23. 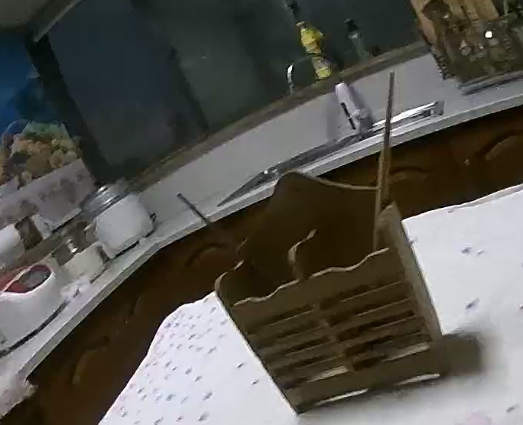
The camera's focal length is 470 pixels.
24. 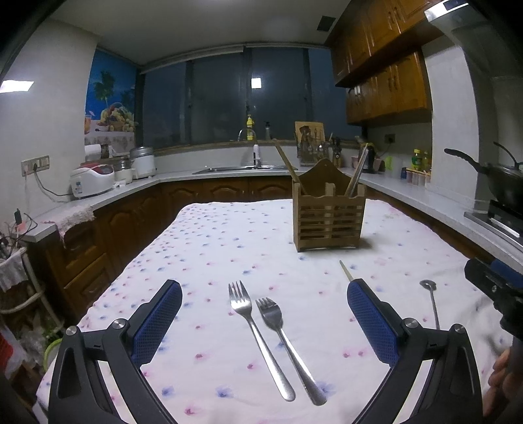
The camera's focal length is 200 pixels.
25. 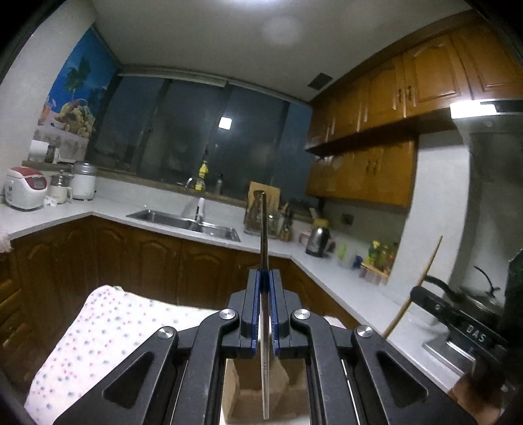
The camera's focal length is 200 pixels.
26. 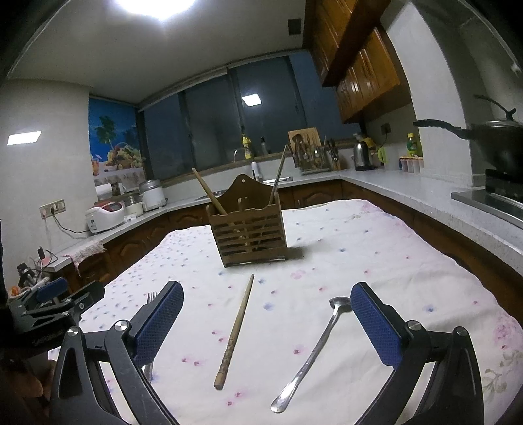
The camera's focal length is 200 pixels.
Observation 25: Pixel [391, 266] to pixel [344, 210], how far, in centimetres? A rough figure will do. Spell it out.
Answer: eighty-three centimetres
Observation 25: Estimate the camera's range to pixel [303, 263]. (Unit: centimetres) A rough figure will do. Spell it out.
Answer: one hundred sixteen centimetres
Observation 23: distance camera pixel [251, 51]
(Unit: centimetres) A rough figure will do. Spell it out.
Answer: two hundred fifteen centimetres
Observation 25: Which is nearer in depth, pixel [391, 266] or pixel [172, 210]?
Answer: pixel [391, 266]
